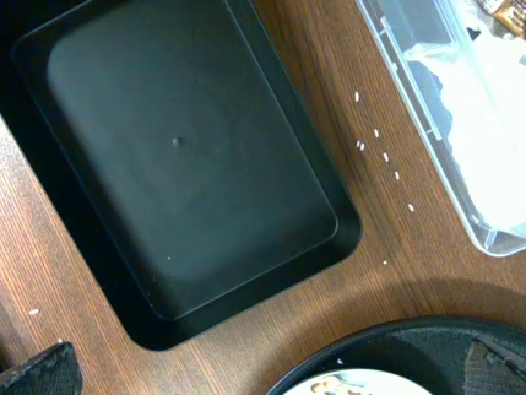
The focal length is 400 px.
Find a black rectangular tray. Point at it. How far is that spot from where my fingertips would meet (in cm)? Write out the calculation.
Where the fingertips would meet: pixel (271, 363), depth ≈ 9.5 cm
Black rectangular tray: pixel (142, 92), depth ≈ 30.8 cm
Forward = object depth - fingertip depth = 30.8 - 9.5 = 21.3 cm
Right of the fingertips ≈ -10.2 cm
Down from the fingertips ≈ -13.5 cm
Total distance = √(forward² + right² + down²) = √(21.3² + (-10.2)² + (-13.5)²) = 27.2 cm
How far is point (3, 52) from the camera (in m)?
0.298
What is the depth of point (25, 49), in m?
0.303
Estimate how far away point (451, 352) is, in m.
0.333
